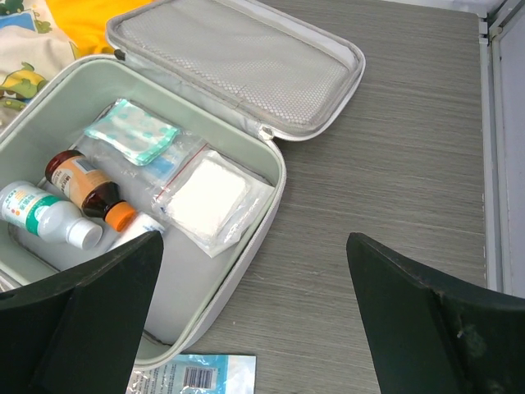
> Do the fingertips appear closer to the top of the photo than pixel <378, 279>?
Yes.
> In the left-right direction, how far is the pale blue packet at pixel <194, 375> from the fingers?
5.8 centimeters left.
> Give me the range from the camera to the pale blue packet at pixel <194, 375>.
30.6 centimeters.
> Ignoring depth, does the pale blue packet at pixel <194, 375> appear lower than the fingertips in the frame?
Yes.
